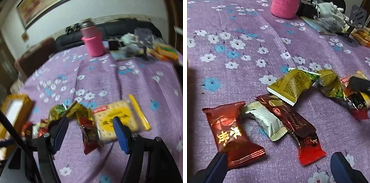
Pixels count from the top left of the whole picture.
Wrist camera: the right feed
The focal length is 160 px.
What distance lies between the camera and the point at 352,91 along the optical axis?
0.220m

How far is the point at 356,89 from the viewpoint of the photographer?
18.8 cm

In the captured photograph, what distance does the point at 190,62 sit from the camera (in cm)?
23.2

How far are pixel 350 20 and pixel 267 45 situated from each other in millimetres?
295

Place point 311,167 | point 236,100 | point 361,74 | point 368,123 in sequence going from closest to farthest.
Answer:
point 311,167, point 236,100, point 368,123, point 361,74

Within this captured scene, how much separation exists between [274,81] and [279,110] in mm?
72

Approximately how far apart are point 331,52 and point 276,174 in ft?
0.948

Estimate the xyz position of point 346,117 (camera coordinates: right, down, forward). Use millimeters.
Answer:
(107, 38, 230)

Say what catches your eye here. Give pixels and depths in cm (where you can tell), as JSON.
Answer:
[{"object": "white wrapper", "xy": [266, 121], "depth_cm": 16.7}, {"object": "purple flowered tablecloth", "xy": [239, 29]}, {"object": "red snack packet", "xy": [233, 134], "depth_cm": 13.8}, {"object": "dark red bar", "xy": [293, 124], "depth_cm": 17.4}]

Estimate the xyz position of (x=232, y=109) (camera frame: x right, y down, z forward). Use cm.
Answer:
(-4.8, 1.8, 16.0)

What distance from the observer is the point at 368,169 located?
0.173 m

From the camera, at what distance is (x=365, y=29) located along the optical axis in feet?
1.500

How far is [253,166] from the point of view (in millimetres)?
149

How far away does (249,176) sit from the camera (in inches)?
5.53

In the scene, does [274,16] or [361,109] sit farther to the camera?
[274,16]

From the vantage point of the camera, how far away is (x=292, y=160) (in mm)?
164

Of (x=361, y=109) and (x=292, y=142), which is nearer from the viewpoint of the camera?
(x=292, y=142)

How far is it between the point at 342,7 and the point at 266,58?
150.3 cm
